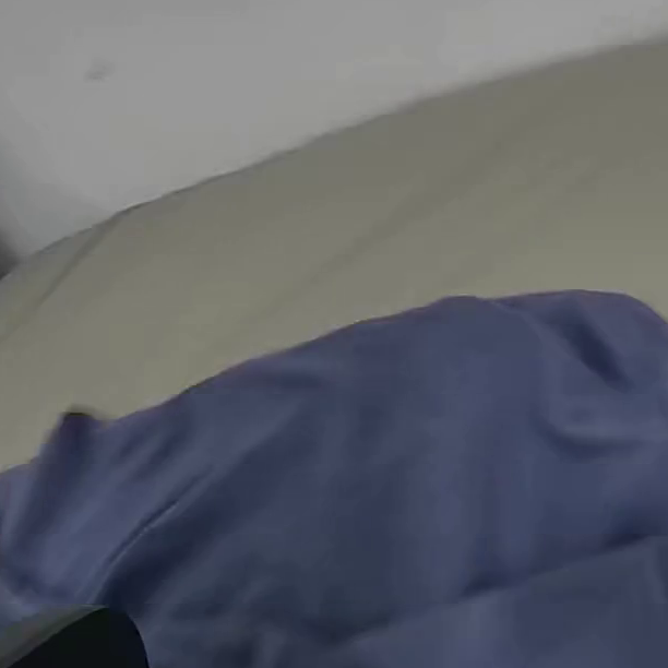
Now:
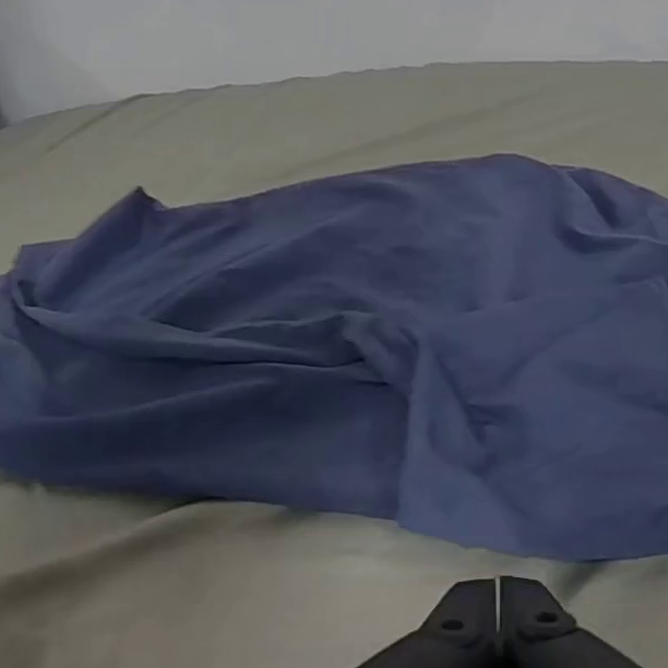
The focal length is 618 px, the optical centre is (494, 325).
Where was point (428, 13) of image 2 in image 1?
[391, 44]
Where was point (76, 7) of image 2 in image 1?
[39, 134]
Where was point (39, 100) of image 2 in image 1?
[38, 231]
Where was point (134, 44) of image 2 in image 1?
[106, 156]
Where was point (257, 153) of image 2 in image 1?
[216, 294]
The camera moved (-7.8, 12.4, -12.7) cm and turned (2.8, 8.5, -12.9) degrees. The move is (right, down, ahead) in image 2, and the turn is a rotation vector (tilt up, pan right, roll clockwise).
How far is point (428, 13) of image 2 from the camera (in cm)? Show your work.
Match in image 1: (391, 44)
Lens distortion: too large to triangulate
Depth by eye ≈ 103.1 cm
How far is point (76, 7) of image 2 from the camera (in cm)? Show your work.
Match in image 1: (39, 134)
Lens distortion: too large to triangulate
Depth by eye ≈ 105.9 cm
